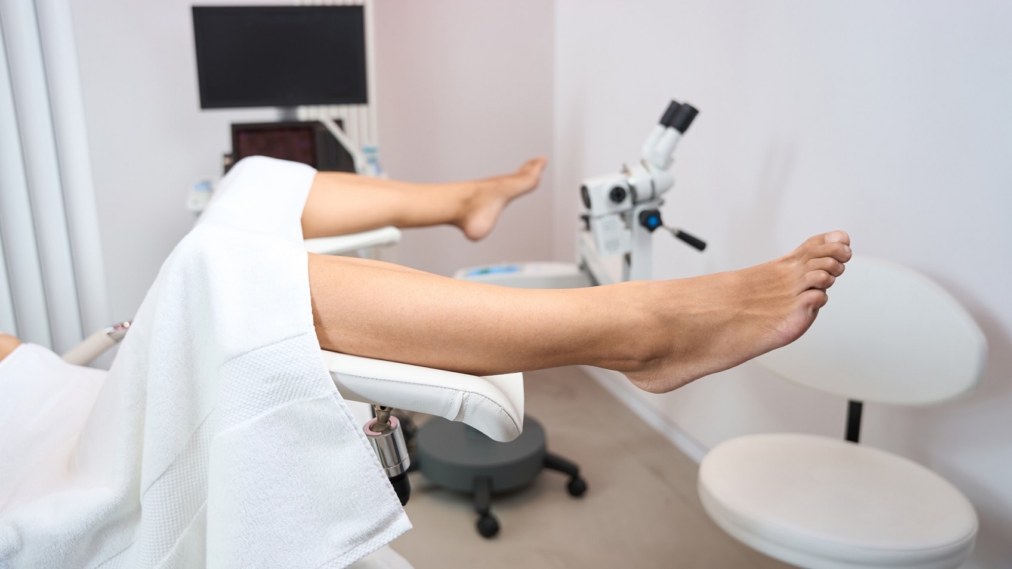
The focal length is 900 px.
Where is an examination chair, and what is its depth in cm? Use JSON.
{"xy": [386, 395], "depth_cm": 92.0}
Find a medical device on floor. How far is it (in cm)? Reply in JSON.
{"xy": [598, 241], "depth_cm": 175.9}
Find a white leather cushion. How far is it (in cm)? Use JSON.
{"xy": [835, 503], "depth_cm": 120.8}
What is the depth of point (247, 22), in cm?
220.8
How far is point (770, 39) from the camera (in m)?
1.717
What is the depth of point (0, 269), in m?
1.517
